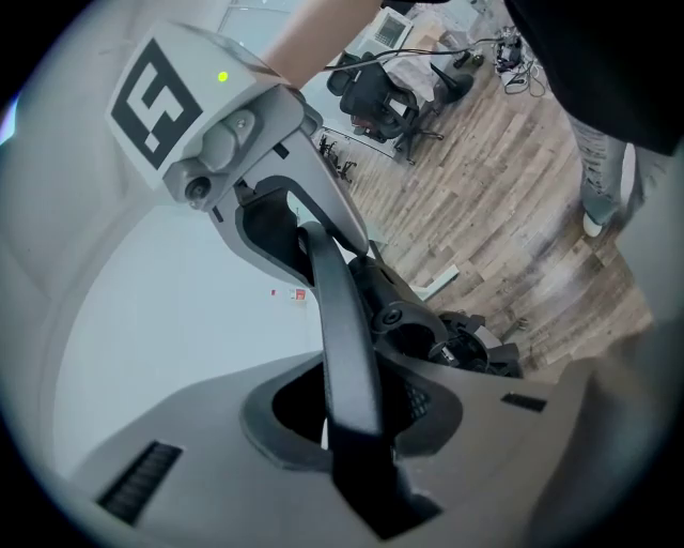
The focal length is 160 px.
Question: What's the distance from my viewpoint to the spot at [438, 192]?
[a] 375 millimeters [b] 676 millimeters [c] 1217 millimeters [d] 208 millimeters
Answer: c

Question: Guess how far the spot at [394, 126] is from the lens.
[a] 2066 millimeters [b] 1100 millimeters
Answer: b

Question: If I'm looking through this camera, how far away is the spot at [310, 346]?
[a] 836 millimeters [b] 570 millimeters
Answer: a

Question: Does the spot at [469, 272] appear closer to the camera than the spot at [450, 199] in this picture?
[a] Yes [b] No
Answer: a

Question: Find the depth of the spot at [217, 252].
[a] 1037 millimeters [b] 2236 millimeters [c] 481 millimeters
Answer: a

